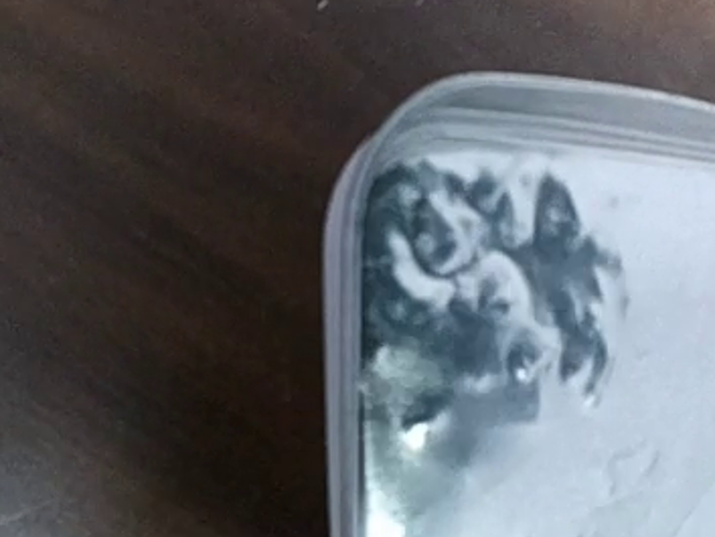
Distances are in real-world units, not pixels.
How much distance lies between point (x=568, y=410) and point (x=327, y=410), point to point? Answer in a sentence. As the crow flies, point (x=568, y=410) to point (x=327, y=410) is 2.5 inches.
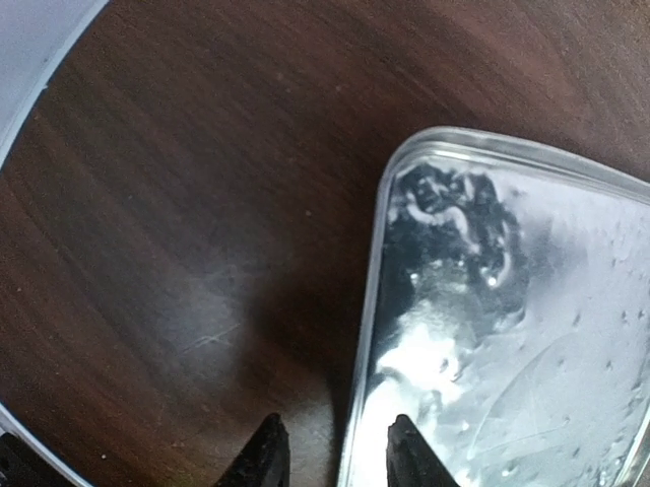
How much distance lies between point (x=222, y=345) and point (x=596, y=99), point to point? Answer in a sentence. As the crow flies, point (x=222, y=345) to point (x=596, y=99) is 7.0 inches.
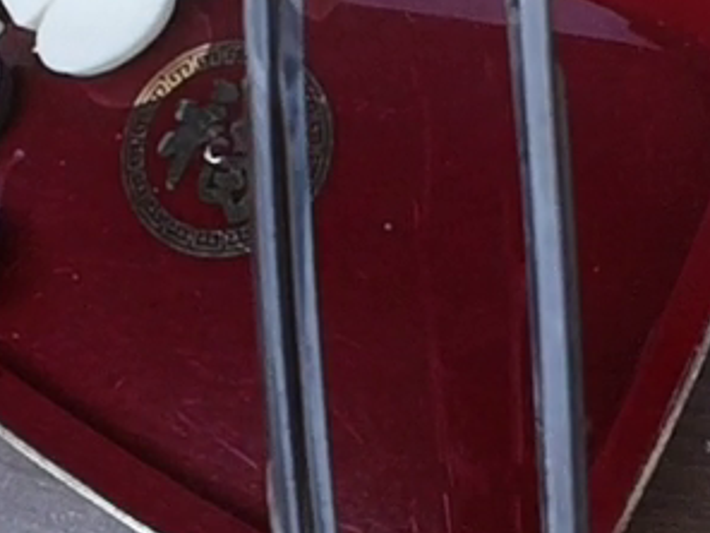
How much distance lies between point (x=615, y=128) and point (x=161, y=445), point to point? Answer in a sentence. As the crow flies, point (x=615, y=128) to point (x=161, y=445) is 5.1 inches.
